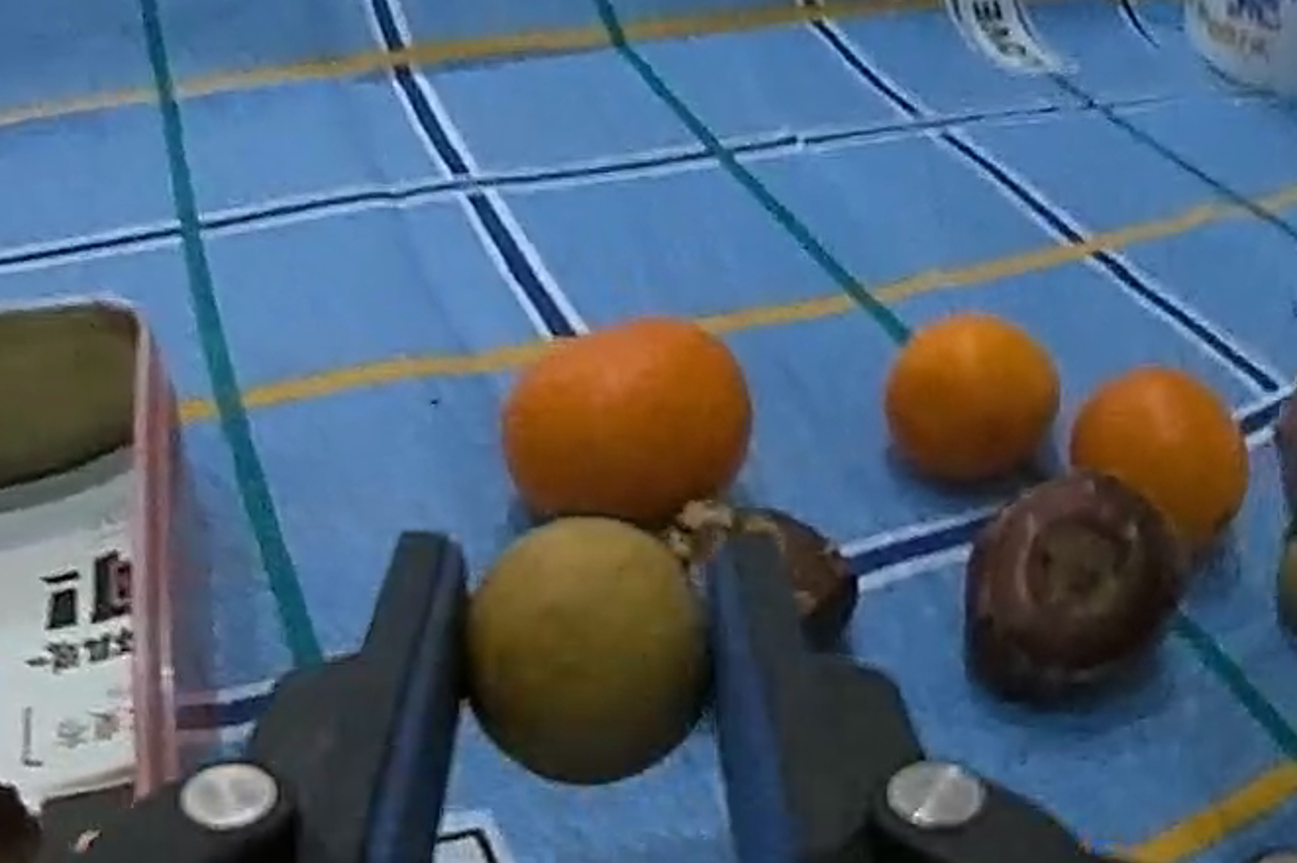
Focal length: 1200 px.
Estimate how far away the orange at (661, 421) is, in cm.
21.7
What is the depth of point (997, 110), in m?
0.390
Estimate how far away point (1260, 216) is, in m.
0.335
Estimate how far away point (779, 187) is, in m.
0.337
